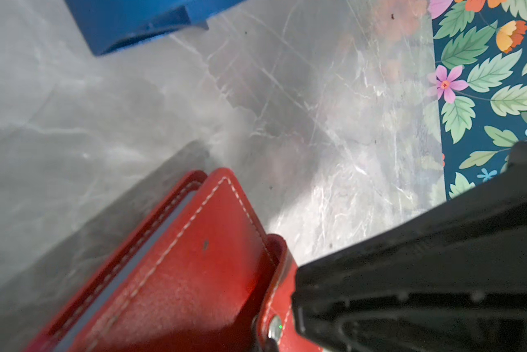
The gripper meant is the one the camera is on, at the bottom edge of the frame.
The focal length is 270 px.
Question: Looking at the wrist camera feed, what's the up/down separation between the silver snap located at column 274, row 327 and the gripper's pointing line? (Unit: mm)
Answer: I'd say 6 mm up.

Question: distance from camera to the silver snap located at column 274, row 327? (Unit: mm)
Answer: The depth is 96 mm.

